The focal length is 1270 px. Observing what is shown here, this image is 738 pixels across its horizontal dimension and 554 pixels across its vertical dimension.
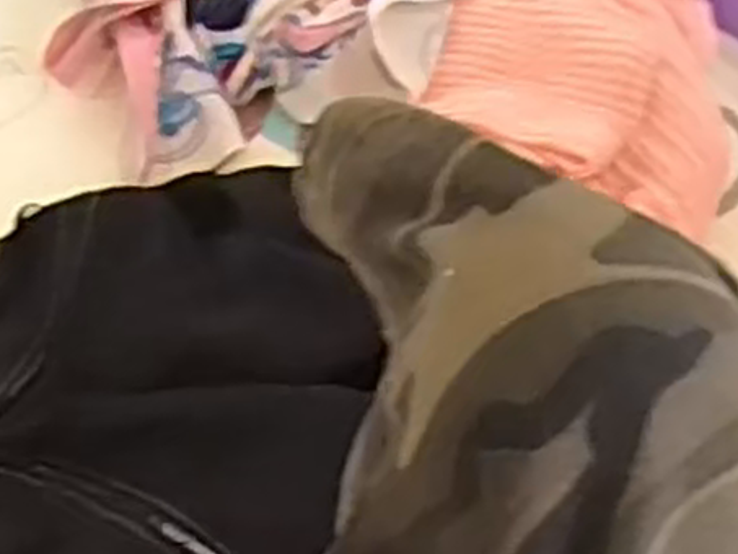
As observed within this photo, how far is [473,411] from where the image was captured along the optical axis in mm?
295

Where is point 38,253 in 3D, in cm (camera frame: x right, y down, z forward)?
(-20.7, -1.5, 78.9)

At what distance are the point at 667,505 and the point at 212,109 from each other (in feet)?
2.08

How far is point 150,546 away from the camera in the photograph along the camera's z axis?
0.71m

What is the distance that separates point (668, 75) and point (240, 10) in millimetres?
296

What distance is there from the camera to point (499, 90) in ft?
2.74

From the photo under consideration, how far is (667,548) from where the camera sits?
27.8 centimetres

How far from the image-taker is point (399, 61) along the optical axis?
0.85 metres

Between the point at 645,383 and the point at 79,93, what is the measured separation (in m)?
0.66

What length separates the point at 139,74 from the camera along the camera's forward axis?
2.825ft

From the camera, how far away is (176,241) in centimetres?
82.9

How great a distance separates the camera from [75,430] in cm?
73.1

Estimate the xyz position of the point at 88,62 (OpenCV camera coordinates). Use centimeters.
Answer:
(-19.4, -14.9, 87.5)

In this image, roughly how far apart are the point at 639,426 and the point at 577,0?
2.028 ft

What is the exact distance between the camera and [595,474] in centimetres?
28.2

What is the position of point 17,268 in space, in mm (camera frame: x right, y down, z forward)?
(-221, -6, 793)
